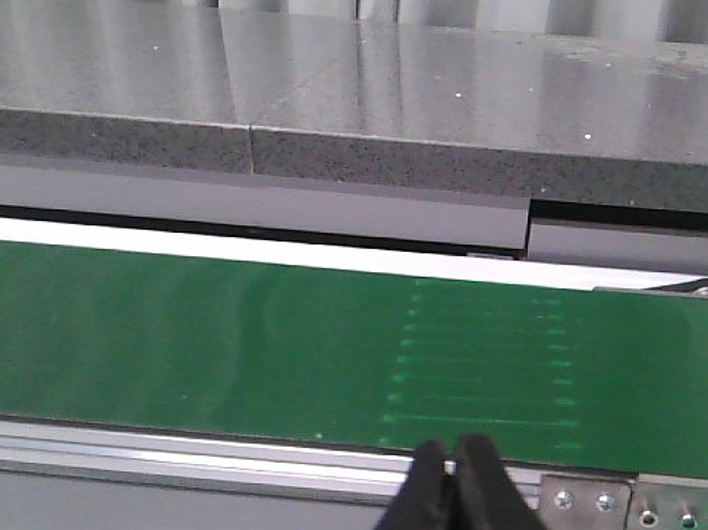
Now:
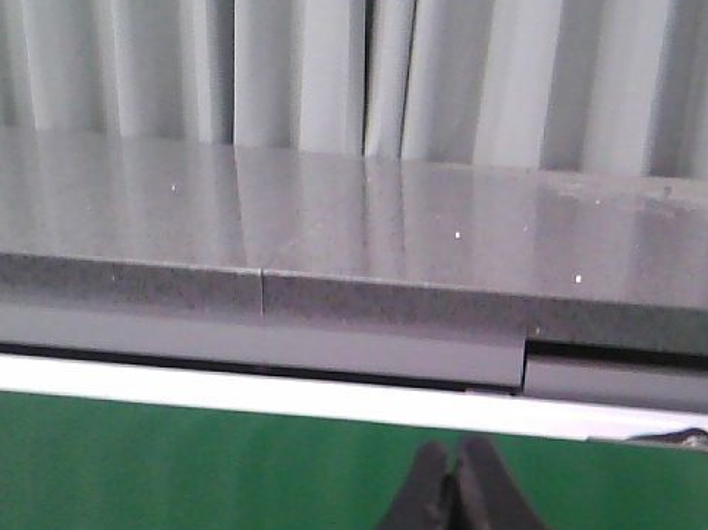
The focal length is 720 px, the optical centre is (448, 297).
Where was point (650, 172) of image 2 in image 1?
[663, 38]
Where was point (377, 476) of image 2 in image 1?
[378, 322]
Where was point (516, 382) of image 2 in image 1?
[520, 246]
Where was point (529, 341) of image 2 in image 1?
[534, 202]
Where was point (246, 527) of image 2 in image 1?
[244, 367]
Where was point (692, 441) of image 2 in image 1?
[703, 291]
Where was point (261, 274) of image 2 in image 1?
[250, 130]
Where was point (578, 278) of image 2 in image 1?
[587, 136]
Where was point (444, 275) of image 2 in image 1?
[445, 133]
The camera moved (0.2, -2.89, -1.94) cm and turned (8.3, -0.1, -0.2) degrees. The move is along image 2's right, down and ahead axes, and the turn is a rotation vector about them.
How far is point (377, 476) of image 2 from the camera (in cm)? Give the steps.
Same point in image 1: (378, 322)
Lens distortion: small
Corrected for the turn = (378, 322) rotated by (-8.3, 0.1, 0.2) degrees = (378, 427)
Disparity in y = 427 - 476 = -49 px
Pixels from centre = 427 - 297 = 130 px
Depth = (focal length * move down - pixels from centre * move ahead) / disparity = (720 * (-2.89) - 130 * (-1.94)) / (-49) = (-2080.8 - (-252.2)) / (-49) = -1828.6 / (-49) = 37.3 cm
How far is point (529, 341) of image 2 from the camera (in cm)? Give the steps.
Same point in image 1: (534, 202)
Lens distortion: small
Corrected for the turn = (534, 202) rotated by (-8.3, 0.1, 0.2) degrees = (535, 307)
Disparity in y = 307 - 341 = -34 px
Pixels from centre = 307 - 297 = 10 px
Depth = (focal length * move down - pixels from centre * move ahead) / disparity = (720 * (-2.89) - 10 * (-1.94)) / (-34) = (-2080.8 - (-19.4)) / (-34) = -2061.4 / (-34) = 60.6 cm
